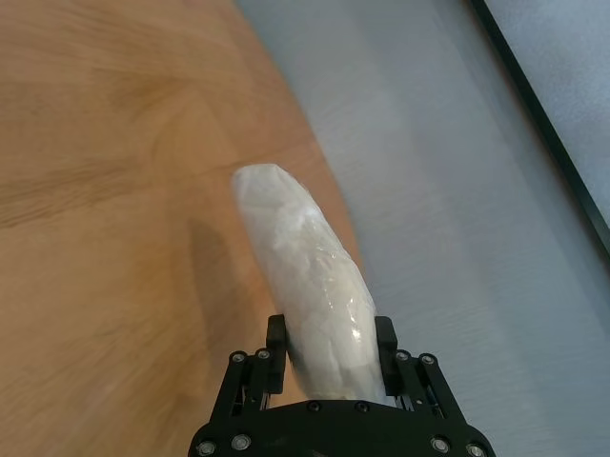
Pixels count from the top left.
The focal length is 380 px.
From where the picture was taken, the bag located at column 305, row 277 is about 0.17 meters away.
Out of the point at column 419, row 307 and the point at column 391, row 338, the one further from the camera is the point at column 419, row 307.
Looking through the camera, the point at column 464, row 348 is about 0.47 meters away.
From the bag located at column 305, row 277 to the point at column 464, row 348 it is 0.39 meters.
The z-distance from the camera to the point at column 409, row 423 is 0.10 meters.
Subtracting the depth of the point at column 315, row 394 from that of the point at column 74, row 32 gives 0.07 meters.
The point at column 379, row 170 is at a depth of 0.50 meters.
